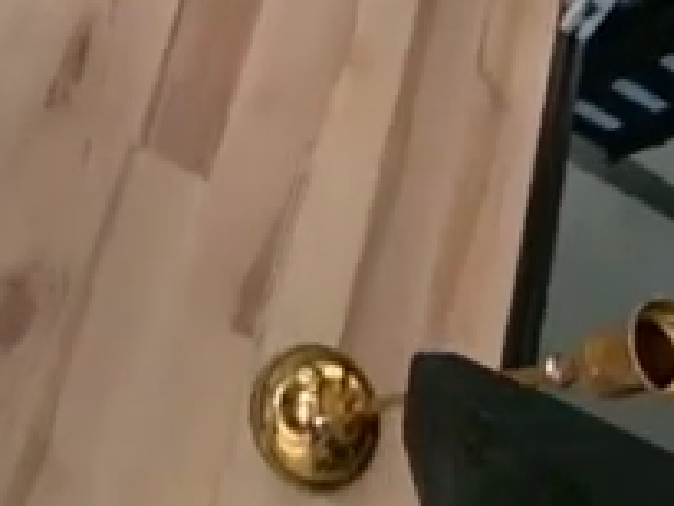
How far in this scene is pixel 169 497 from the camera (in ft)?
1.52

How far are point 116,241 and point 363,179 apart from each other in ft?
0.49

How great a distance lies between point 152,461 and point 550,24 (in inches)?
14.81

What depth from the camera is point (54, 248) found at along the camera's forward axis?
46.0 centimetres

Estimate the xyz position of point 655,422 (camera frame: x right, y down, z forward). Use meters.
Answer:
(0.509, 0.280, 1.941)

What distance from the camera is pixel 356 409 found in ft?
1.70

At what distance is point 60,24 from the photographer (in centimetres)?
49.0

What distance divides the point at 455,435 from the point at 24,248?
382 millimetres

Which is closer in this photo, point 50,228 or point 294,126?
point 50,228

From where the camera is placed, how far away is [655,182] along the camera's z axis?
2.10m

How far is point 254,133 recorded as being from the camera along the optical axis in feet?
1.77

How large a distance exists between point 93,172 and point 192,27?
0.10m

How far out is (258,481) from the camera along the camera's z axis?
491 millimetres

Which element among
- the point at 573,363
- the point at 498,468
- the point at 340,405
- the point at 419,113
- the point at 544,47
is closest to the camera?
the point at 498,468

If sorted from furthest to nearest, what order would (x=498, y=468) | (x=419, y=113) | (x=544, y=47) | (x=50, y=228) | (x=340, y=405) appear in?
(x=544, y=47), (x=419, y=113), (x=340, y=405), (x=50, y=228), (x=498, y=468)

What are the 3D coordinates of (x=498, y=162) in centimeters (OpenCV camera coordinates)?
(8.5, -5.0, 62.8)

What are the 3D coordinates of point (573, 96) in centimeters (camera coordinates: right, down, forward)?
(13.4, -9.3, 67.7)

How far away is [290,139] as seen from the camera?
0.55 meters

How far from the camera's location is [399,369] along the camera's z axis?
0.55 metres

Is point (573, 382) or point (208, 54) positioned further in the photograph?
point (208, 54)

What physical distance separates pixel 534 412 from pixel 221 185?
434 millimetres

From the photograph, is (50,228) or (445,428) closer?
(445,428)

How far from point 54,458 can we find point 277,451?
0.11 meters
